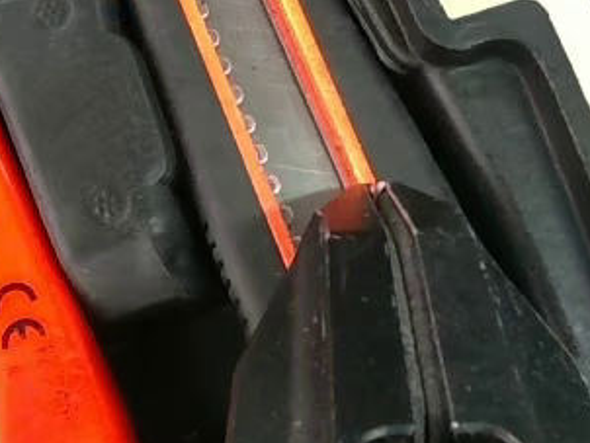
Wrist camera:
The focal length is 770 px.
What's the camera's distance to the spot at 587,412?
The spot at 587,412 has a depth from the camera of 2.5 inches.
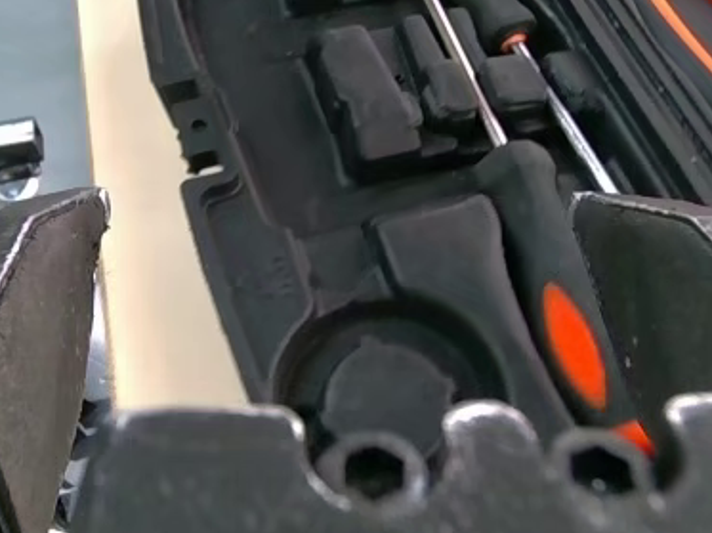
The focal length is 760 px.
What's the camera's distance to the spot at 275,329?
The spot at 275,329 has a depth from the camera of 7.6 inches.
